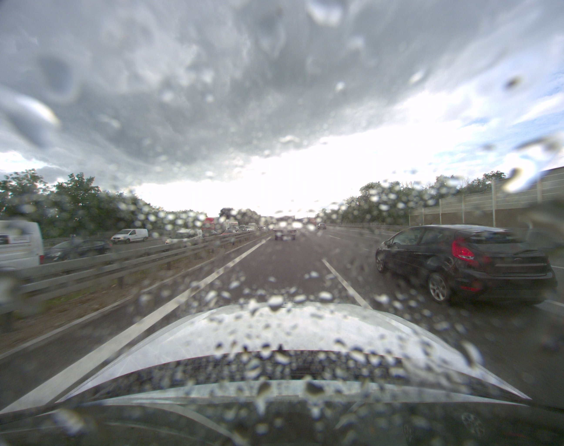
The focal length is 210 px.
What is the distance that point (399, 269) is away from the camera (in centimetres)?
519

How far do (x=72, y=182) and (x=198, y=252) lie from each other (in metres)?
45.1

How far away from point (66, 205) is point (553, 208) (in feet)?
208

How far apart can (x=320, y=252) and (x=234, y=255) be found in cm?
432

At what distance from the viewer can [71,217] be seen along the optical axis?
35.9 metres

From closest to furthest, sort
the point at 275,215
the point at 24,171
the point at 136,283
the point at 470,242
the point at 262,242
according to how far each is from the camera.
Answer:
the point at 470,242 → the point at 136,283 → the point at 262,242 → the point at 275,215 → the point at 24,171

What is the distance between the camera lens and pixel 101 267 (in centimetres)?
422

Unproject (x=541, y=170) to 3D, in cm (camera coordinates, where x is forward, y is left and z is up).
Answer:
(1823, -2211, 438)

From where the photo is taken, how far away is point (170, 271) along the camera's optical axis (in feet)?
21.8

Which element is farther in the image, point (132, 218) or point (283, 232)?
point (132, 218)

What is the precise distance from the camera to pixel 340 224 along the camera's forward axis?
75.3 metres

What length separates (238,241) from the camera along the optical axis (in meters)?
17.8

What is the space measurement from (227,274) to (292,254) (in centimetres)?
431

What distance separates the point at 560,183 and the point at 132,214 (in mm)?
66030

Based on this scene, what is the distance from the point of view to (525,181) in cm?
1962

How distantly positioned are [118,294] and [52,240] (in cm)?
683

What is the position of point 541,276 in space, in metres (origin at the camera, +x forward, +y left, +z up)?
(2.37, -2.87, -0.61)

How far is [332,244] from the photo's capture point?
1475 centimetres

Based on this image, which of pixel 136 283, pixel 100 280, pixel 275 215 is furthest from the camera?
pixel 275 215

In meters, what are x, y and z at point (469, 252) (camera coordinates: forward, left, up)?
(3.30, -2.87, -0.48)

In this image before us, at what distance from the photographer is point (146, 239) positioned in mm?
30605

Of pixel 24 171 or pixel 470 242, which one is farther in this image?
pixel 24 171

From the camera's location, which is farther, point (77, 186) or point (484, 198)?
point (77, 186)
